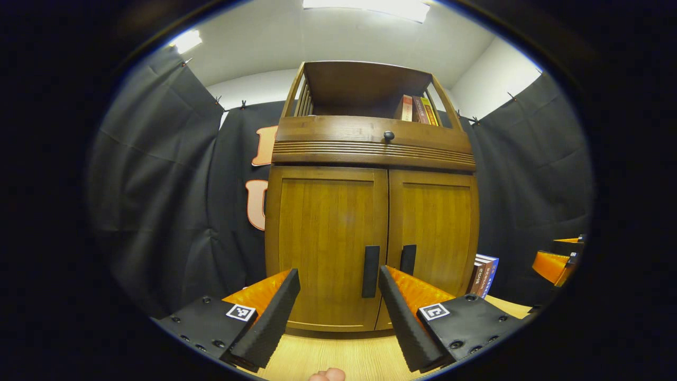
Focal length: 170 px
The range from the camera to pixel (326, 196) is 14.9 in.
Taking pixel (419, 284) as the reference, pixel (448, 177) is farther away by 11.2 in.
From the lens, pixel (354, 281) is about 13.4 in away.
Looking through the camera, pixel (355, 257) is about 13.8 in away.
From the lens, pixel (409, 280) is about 4.4 in away.
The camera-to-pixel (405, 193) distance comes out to 15.0 in.
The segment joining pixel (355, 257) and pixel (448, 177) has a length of 13.4 in.
